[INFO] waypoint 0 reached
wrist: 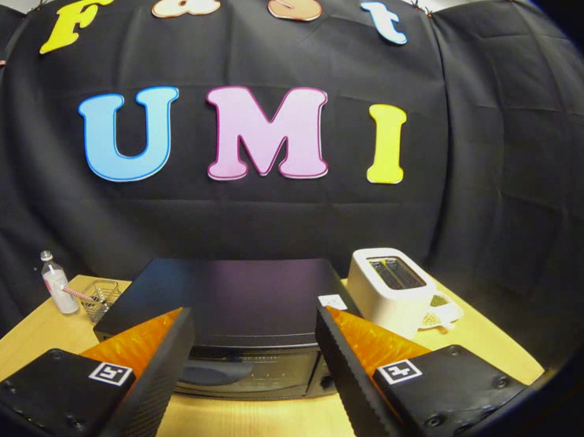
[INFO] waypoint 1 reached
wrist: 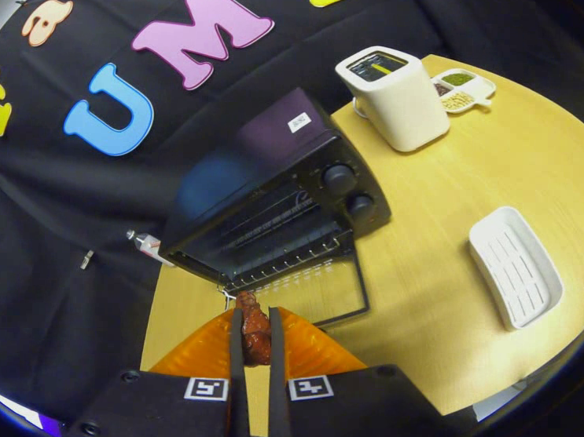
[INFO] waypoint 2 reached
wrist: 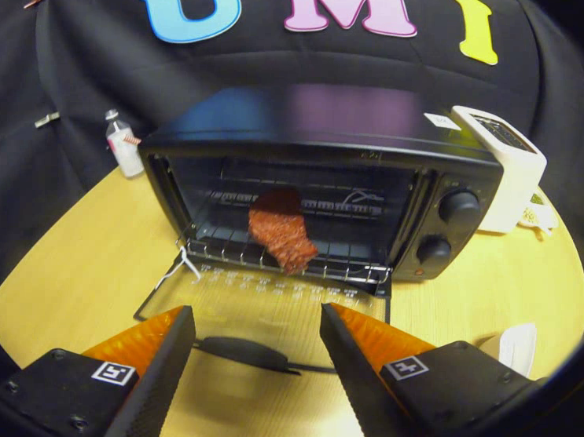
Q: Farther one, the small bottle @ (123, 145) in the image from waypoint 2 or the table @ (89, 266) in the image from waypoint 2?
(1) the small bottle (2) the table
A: 1
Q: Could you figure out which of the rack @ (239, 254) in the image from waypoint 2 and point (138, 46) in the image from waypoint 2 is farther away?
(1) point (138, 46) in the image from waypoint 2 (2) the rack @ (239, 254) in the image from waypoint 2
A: 1
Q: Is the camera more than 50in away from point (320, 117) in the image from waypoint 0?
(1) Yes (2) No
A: 2
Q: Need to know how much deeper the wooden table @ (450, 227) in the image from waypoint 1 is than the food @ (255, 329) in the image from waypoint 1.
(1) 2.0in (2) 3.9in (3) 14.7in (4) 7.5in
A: 4
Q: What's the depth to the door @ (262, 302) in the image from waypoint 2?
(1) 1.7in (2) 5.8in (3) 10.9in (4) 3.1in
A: 3
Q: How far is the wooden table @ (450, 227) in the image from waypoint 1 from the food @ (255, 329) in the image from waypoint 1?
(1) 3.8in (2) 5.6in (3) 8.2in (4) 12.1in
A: 4
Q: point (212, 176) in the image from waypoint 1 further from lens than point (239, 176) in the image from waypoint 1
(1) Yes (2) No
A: 1
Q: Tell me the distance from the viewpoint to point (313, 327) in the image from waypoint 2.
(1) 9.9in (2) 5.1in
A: 1
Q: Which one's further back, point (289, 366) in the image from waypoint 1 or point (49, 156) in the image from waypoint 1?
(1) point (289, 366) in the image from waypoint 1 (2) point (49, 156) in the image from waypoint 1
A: 2
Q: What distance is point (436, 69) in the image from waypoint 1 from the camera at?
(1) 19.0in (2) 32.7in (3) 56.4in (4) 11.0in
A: 1
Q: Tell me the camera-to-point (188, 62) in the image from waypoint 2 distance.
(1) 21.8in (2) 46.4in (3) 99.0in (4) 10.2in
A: 1
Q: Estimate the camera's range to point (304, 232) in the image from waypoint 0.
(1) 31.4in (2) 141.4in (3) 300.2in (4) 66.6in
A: 1
